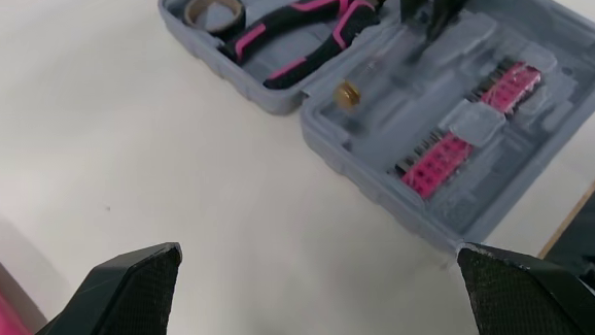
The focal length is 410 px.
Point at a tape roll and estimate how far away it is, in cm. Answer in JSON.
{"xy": [199, 4], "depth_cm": 27.6}
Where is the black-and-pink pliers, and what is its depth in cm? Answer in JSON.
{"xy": [355, 3], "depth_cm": 27.0}
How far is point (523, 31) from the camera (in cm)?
27.5
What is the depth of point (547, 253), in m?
0.222
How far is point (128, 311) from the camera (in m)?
0.069
